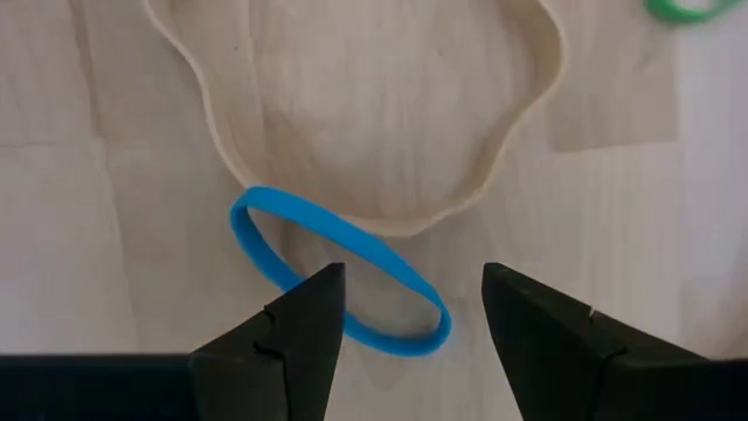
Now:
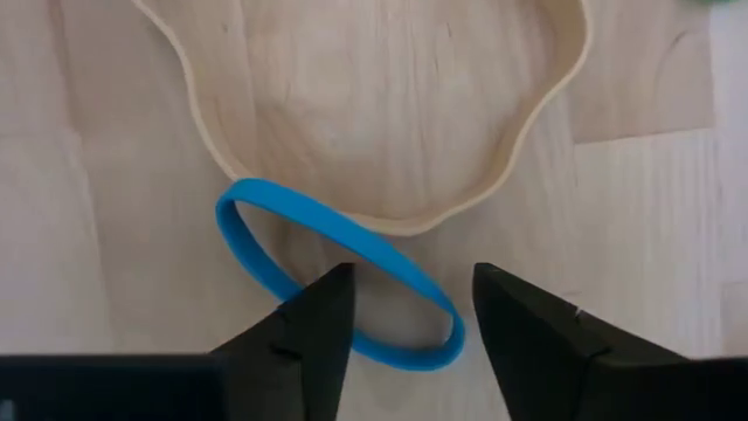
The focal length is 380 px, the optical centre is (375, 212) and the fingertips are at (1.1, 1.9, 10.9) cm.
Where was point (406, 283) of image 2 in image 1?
[398, 279]
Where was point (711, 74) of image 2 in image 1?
[677, 90]
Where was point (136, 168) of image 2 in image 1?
[155, 173]
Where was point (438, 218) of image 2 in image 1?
[430, 220]
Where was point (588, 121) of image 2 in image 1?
[565, 132]
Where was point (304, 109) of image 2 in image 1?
[307, 120]
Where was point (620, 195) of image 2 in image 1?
[593, 200]
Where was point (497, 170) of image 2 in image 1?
[482, 176]
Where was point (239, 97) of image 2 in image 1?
[248, 110]
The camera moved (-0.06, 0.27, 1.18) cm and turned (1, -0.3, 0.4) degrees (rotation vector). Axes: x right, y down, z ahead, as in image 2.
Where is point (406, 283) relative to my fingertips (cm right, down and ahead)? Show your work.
Same point in image 1: (398, 279)
Lens distortion: small
Without the rotation = (398, 279) rotated by (-1, 0.3, -0.4) degrees = (401, 286)
Parallax in x = 401 − 406 = -5 px, too small to triangulate
Estimated depth ≈ 11.1 cm
Right of the camera = (x − centre x) × depth / focal length = (406 − 375) × 11.1 / 380 = 0.9 cm
Down from the camera = (y − centre y) × depth / focal length = (283 − 212) × 11.1 / 380 = 2.1 cm
Offset = (right, down, depth) − fingertips = (0.9, 2.1, 11.1) − (1.1, 1.9, 10.9) = (-0.2, 0.2, 0.2) cm
Would closing now pinch that exact spot? yes
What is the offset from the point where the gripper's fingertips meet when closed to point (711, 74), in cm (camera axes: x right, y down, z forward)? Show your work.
Same point in image 1: (677, 90)
Lens distortion: small
Without the rotation = (677, 90) rotated by (-1, 0.3, -0.4) degrees = (678, 95)
Parallax in x = 678 − 711 = -33 px
Pixels from centre = 678 − 375 = 303 px
Depth = (focal length × move right − pixels from centre × move ahead) / parallax = (380 × (-0.06) − 303 × 1.18) / (-33) = (-22.8 − 357.54) / (-33) = -380.34 / (-33) = 11.5 cm
Right of the camera = (x − centre x) × depth / focal length = (711 − 375) × 11.5 / 380 = 10.2 cm
Down from the camera = (y − centre y) × depth / focal length = (74 − 212) × 11.5 / 380 = -4.2 cm
Offset = (right, down, depth) − fingertips = (10.2, -4.2, 11.5) − (1.1, 1.9, 10.9) = (9.1, -6.1, 0.6) cm
Would closing now pinch that exact spot? no
